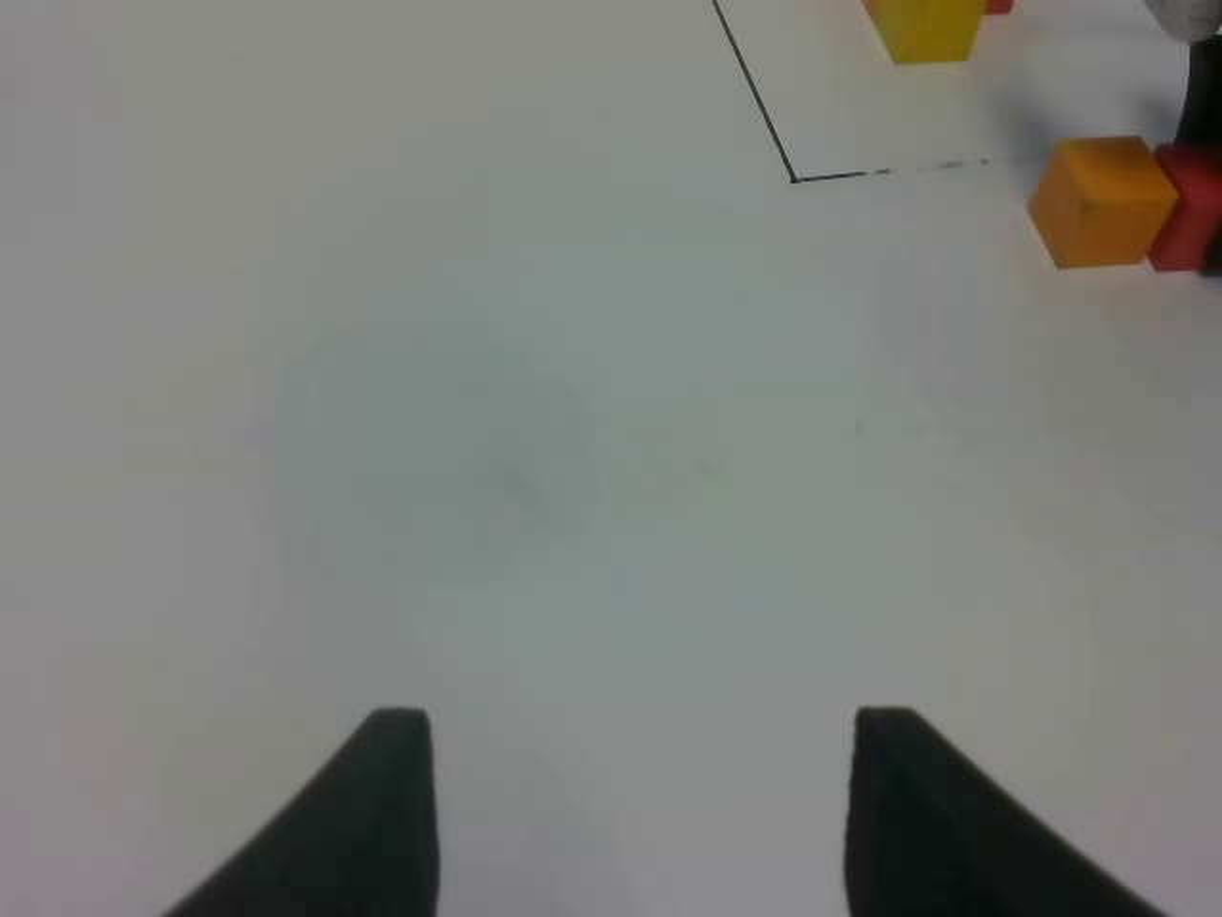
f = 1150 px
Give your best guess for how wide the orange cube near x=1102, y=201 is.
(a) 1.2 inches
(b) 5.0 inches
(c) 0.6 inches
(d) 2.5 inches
(d) 2.5 inches
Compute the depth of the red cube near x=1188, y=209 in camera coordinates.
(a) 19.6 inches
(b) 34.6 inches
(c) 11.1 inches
(a) 19.6 inches
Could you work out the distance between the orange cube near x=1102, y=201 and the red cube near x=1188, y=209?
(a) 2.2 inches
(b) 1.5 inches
(b) 1.5 inches
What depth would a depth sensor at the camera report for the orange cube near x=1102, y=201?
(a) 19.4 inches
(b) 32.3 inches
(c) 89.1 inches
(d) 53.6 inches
(a) 19.4 inches
